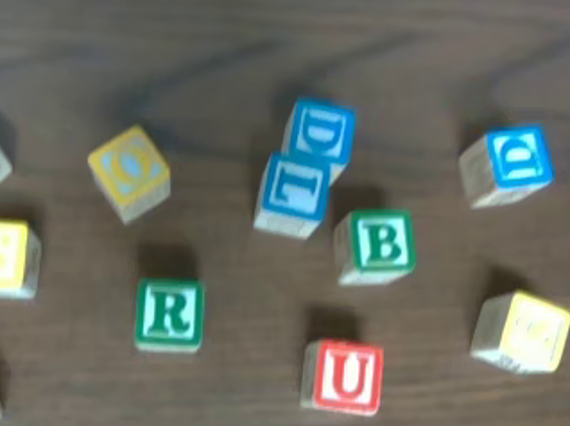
Prompt: To protect a centred gripper from the yellow-topped cube at (126, 161), on which side should a bumper pad go, right or left?
Response: left

Prompt: Imagine wiping the image blank with a sideways stroke beginning at the right border. Does the yellow-topped cube at (126, 161) vanish ahead of the centre point?
Response: no

Prompt: If you swept your eyes down from the top edge of the picture, which of the yellow-topped cube at (126, 161) or the green-topped cube at (169, 303) would you come to first?
Response: the yellow-topped cube

